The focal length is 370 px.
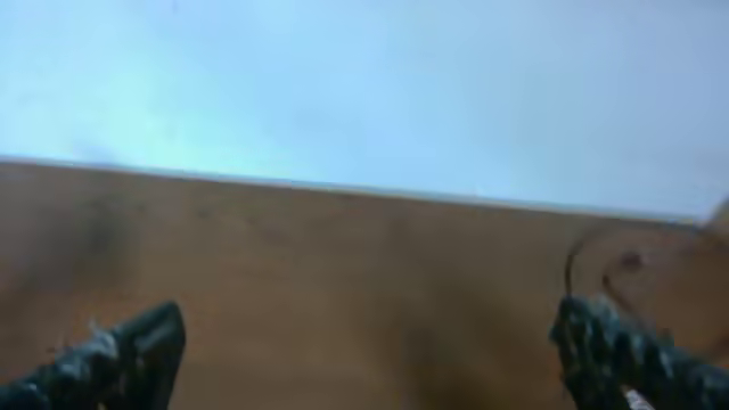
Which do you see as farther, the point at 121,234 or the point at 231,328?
the point at 121,234

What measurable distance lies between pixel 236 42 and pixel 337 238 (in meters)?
0.335

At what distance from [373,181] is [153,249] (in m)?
0.383

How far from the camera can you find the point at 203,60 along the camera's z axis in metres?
0.574

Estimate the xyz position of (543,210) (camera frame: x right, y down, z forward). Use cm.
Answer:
(32.4, 1.2, 65.3)

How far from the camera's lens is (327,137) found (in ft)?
2.111

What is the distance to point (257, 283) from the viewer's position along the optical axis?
523mm

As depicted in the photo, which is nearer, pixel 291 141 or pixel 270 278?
pixel 270 278

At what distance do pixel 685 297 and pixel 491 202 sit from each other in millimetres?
301

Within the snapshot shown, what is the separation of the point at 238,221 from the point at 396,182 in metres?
0.290

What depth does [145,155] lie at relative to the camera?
708mm

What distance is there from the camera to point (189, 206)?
0.637 metres

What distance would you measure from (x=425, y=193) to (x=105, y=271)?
52.3 centimetres

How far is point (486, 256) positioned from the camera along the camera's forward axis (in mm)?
570

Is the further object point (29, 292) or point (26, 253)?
point (26, 253)

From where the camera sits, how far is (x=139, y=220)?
61.0 cm

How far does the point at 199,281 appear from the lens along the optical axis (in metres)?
0.522

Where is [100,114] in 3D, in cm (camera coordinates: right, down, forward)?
(-46.8, -16.0, 65.8)

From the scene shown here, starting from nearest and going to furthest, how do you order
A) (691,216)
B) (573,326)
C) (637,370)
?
(637,370) < (573,326) < (691,216)

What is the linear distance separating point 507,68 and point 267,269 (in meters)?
0.459

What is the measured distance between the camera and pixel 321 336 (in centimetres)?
46.6

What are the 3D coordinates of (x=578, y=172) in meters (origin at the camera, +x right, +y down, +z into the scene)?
(0.378, -0.054, 0.640)

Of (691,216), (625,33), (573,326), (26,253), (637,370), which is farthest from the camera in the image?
(691,216)
